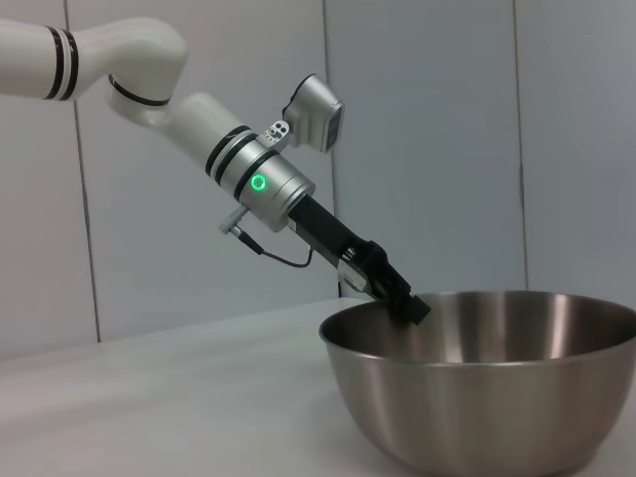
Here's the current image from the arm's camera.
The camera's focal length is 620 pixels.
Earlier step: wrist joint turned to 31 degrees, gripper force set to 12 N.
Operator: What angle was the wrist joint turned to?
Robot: 31 degrees
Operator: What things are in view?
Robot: A robot arm with a gripper, a bowl, a white surface and pale wall panels
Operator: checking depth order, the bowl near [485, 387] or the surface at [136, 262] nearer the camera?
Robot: Of the bowl near [485, 387] and the surface at [136, 262], the shallower in depth is the bowl near [485, 387].
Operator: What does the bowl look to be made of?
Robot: It seems to be made of brushed metal, such as stainless steel.
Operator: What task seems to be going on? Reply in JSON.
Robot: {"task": "robot arm reaching its gripper into a bowl, perhaps to pick or place something"}
